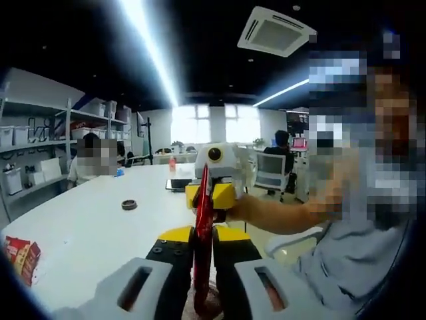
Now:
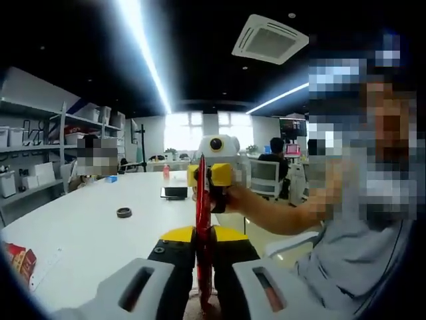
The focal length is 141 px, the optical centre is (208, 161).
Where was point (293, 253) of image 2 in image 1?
[297, 247]
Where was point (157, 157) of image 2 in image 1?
[164, 149]
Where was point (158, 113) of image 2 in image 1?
[164, 106]
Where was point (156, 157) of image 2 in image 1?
[163, 149]
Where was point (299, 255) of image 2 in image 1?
[302, 251]
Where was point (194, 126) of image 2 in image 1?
[201, 118]
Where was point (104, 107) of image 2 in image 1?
[109, 102]
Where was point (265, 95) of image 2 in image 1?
[272, 87]
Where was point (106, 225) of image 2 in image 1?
[111, 218]
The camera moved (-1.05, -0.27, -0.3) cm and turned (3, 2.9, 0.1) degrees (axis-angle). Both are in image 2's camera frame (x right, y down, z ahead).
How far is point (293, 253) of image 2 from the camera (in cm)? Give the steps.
Same point in image 1: (297, 247)
Lens distortion: too large to triangulate
Estimated depth ≈ 39.0 cm
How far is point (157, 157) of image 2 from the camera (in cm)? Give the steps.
Same point in image 1: (164, 149)
Lens distortion: small
Without the rotation = (164, 149) rotated by (-3, -2.9, -0.1) degrees = (156, 156)
Parallax in x = 156 - 157 = -1 px, too small to triangulate
Estimated depth ≈ 347.9 cm
